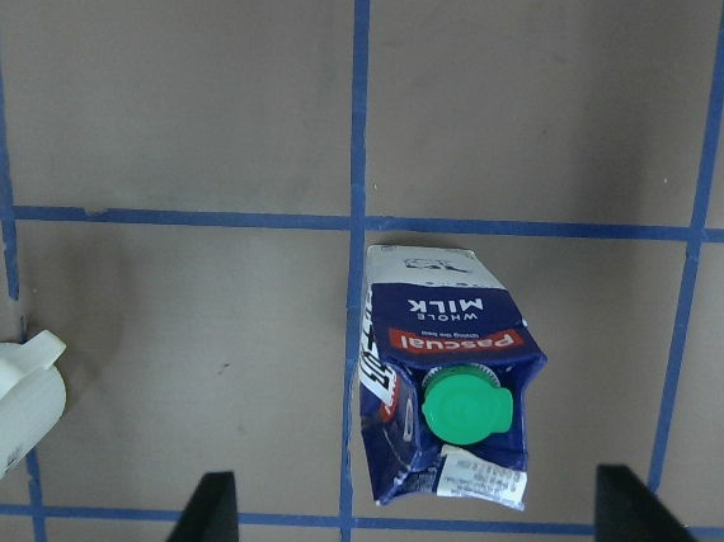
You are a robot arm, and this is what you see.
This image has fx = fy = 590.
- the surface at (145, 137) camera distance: 398 mm.
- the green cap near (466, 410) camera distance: 234 mm.
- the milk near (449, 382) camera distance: 233 mm.
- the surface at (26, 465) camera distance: 460 mm.
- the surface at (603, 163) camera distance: 397 mm.
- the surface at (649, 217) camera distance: 405 mm.
